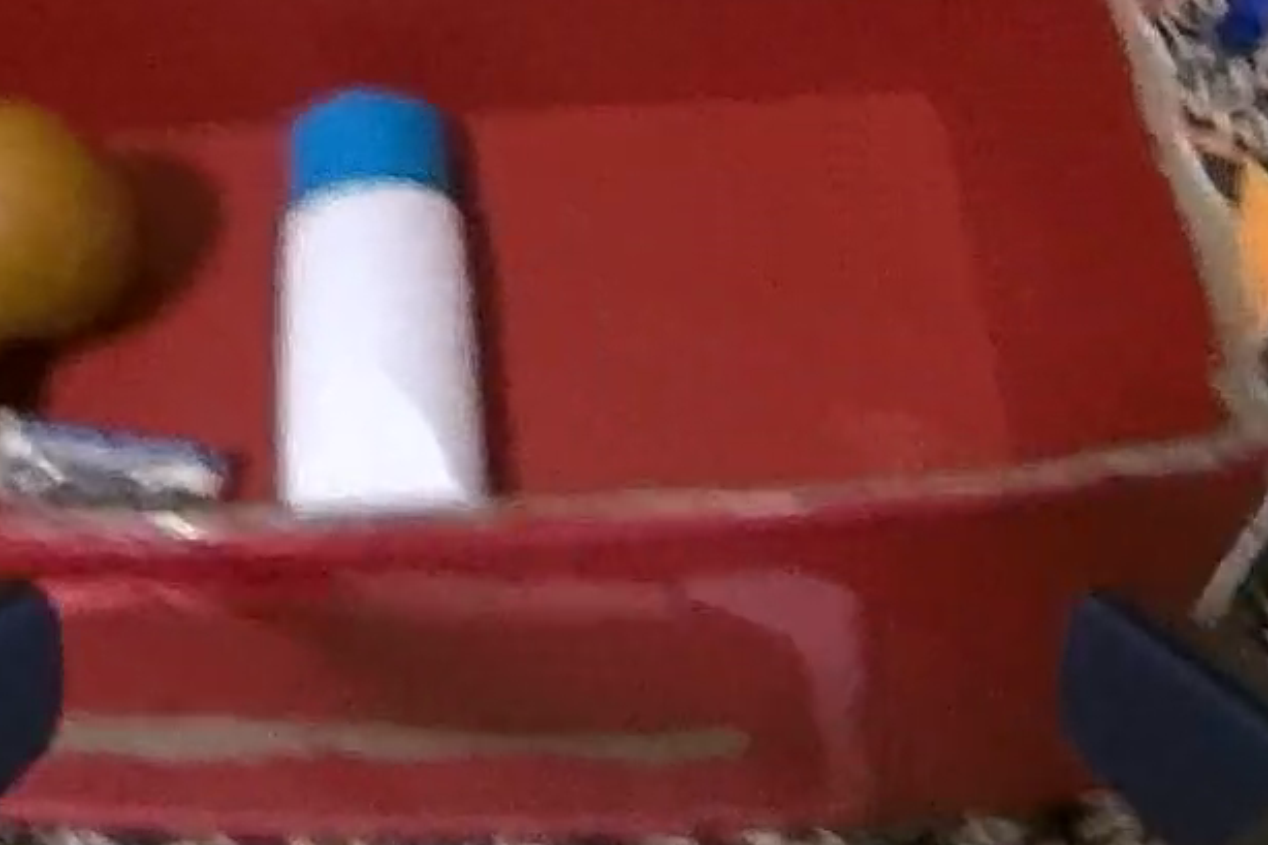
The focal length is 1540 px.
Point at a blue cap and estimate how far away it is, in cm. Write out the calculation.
Position in the image: (370, 147)
Endpoints: (290, 147), (445, 137)
Span in pixels = sqrt((445 - 290)^2 + (147 - 137)^2) = 155 px
True span: about 3.7 cm
Distance from the camera = focal length * true span / span in pixels = 1540 * 3.7 / 155 = 36.8 cm
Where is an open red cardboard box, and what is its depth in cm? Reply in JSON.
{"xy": [323, 668], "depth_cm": 20.4}
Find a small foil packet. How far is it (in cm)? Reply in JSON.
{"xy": [96, 461], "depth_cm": 31.7}
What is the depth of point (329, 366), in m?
0.319
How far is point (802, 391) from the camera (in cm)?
33.3
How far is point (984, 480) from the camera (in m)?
0.173
